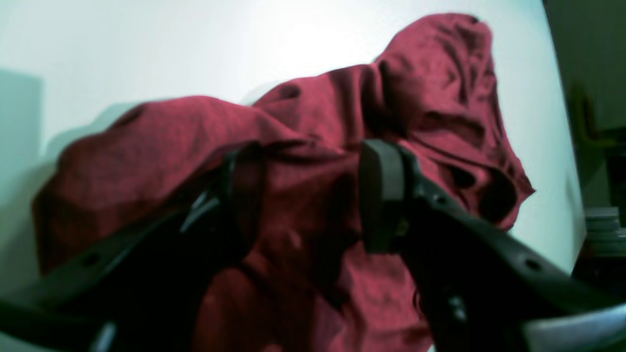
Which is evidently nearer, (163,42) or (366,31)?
(163,42)

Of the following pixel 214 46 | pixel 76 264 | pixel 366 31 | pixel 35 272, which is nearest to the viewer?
pixel 76 264

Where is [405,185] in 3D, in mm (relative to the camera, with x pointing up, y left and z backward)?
(-2, -28, -86)

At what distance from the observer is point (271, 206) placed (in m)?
0.117

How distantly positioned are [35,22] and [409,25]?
0.722ft

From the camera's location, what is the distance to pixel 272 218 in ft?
0.383

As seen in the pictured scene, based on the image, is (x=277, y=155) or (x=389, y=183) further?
(x=277, y=155)

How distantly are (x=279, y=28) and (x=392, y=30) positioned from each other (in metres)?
0.101

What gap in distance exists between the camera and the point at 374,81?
0.170 metres

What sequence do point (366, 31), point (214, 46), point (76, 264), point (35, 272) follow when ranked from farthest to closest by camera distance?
point (366, 31) → point (214, 46) → point (35, 272) → point (76, 264)

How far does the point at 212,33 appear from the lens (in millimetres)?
121

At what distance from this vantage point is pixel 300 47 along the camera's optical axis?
14.9cm

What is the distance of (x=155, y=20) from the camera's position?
0.355 feet

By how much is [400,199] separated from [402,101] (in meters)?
0.112

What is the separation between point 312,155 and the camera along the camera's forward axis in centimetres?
12.2

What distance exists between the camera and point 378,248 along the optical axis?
0.094 meters

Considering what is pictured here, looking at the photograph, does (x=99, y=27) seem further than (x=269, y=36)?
No

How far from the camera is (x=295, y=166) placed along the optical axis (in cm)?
12.1

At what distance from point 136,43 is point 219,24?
3.7 cm

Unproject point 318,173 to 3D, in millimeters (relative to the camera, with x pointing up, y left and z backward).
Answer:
(2, 0, -124)

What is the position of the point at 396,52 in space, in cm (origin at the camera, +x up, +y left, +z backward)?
(9.3, -5.8, -19.5)

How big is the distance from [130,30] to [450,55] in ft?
0.776

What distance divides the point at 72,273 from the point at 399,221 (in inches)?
3.28
